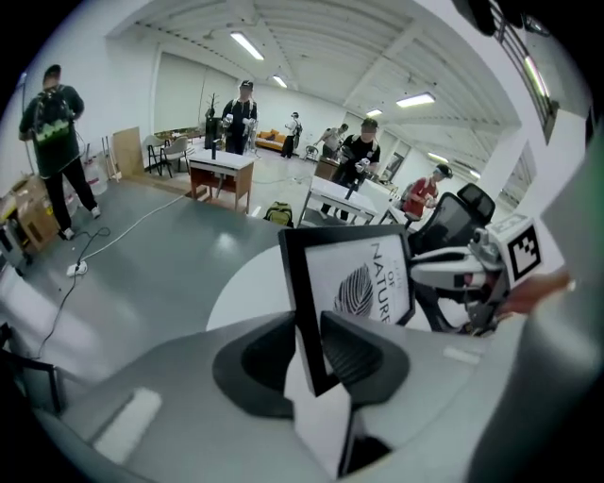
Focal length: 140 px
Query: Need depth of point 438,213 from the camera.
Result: roughly 3.0 ft
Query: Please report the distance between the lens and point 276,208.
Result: roughly 5.1 ft
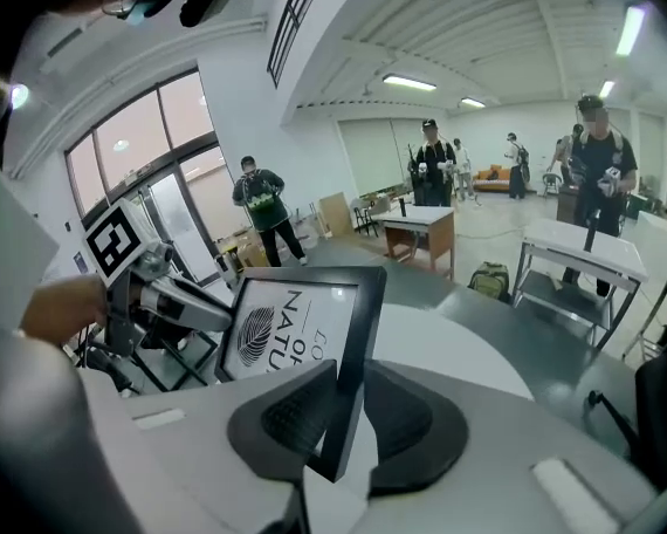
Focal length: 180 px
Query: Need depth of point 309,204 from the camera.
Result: roughly 11.4 ft
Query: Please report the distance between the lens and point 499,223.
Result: roughly 7.6 ft
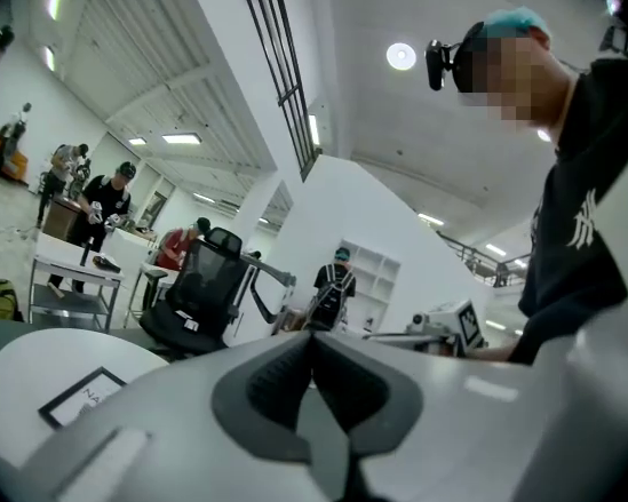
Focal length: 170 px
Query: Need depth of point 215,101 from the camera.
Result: roughly 5.2 ft
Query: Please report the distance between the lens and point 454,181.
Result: roughly 15.0 ft
